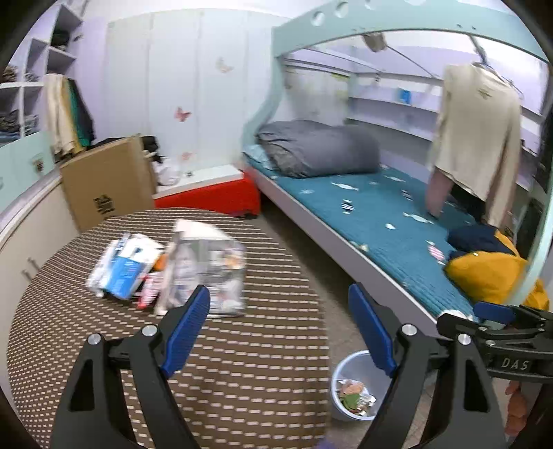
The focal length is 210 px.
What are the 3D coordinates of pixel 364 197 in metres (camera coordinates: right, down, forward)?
(0.494, -0.195, 1.140)

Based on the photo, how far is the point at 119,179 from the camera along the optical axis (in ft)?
2.581

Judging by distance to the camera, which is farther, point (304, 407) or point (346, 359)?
point (346, 359)

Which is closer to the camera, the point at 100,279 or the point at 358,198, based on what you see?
the point at 100,279

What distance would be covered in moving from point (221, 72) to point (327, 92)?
103.6cm

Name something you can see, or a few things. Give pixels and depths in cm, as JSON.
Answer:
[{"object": "round table", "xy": [242, 363], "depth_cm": 16.9}, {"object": "blue-and-white carton", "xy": [124, 266], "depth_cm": 22.3}, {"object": "grey printed packet", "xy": [207, 269], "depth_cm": 25.0}, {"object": "teal cover", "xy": [380, 221], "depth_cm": 90.9}, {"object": "cardboard box", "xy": [107, 183], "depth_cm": 75.7}, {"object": "pale bin", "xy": [337, 408], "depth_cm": 41.8}]

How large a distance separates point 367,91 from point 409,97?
0.495m

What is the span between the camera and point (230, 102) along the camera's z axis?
1441 mm

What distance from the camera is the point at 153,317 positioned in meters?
0.201

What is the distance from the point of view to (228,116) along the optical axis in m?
1.501

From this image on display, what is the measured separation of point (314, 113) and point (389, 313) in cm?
209.0

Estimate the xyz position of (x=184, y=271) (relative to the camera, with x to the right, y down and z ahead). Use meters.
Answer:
(-0.118, 0.050, 0.245)

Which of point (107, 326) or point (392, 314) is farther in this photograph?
point (107, 326)

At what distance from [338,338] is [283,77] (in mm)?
1925

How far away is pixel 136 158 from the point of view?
2.785 ft

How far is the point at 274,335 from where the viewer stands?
19.6 centimetres

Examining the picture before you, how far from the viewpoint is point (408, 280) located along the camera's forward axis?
0.599 metres

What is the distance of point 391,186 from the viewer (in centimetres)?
131.0
